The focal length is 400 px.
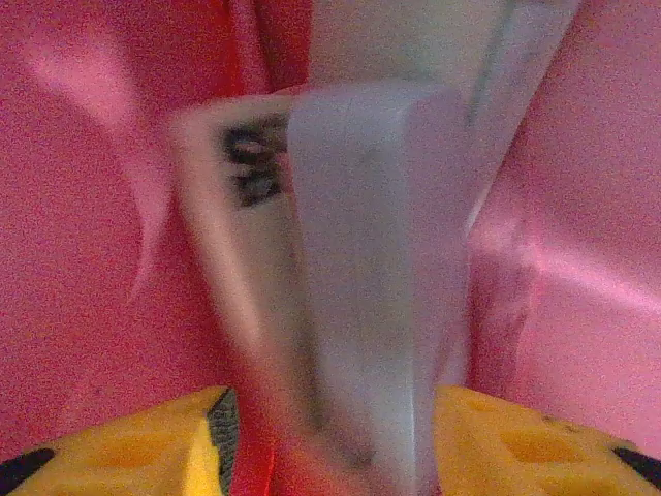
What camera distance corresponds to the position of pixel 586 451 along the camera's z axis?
63 mm

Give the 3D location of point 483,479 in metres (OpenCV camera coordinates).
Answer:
(0.023, 0.035, 0.061)

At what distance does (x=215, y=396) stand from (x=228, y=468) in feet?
0.058

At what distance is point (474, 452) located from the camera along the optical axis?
6.5 centimetres

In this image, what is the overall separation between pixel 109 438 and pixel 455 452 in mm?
62

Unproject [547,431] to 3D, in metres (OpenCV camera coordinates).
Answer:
(0.037, 0.032, 0.069)

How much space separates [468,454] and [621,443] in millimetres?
24

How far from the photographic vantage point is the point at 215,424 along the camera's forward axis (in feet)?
0.259

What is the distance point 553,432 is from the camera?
0.069 meters

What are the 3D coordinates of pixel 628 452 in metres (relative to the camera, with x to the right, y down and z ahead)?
(0.046, 0.032, 0.063)

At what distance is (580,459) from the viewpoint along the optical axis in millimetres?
61

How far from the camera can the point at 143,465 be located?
0.236 feet

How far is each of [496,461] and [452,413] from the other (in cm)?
1.7

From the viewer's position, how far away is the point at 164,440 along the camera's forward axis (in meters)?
0.070

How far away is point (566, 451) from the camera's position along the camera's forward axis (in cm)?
6.5

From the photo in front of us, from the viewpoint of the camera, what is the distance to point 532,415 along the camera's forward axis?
0.074 m
